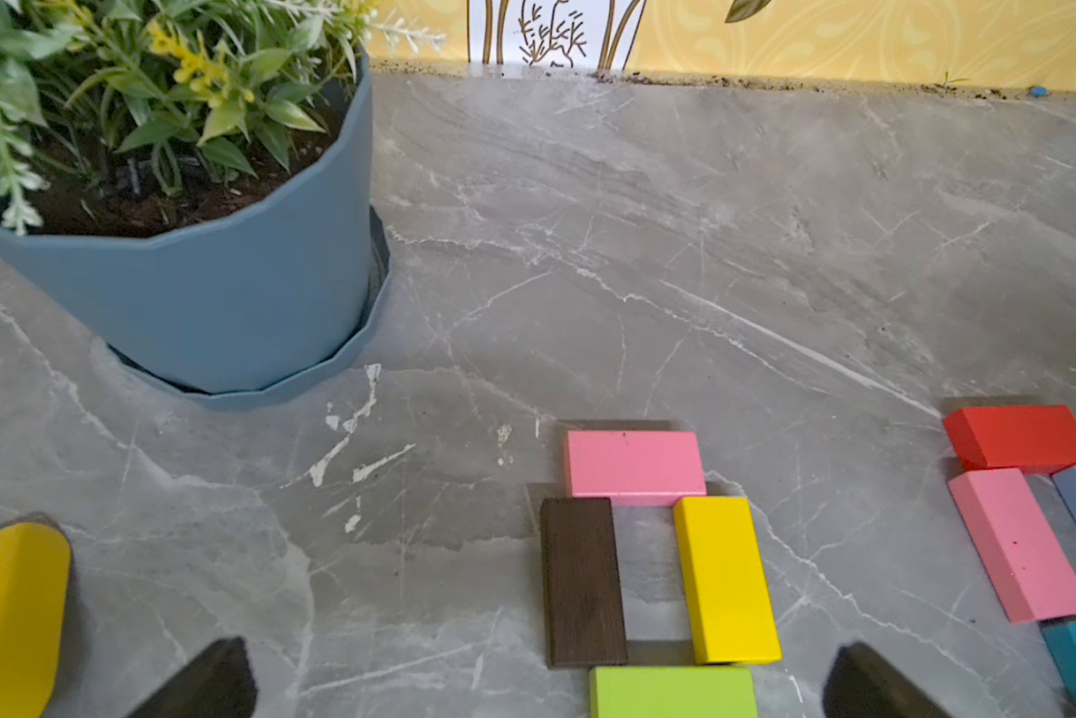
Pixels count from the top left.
- How wide must the gripper open to fit around the pink bar located at column 1038, row 589?
- ~3.5cm
- Tell me how wide the dark brown block located at column 579, row 538 is.
- ~2.9cm
